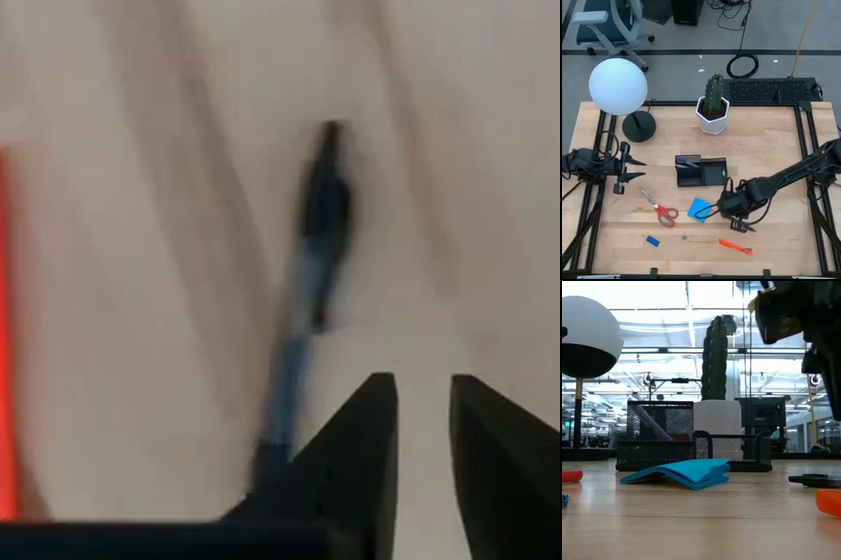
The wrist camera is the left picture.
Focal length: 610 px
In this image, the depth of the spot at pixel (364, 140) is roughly 153 mm.
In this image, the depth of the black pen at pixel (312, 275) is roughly 160 mm.
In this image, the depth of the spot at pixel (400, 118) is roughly 150 mm.
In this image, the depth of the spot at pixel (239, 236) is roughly 167 mm.
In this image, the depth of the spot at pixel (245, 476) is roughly 186 mm.
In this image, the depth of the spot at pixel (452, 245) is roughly 155 mm.
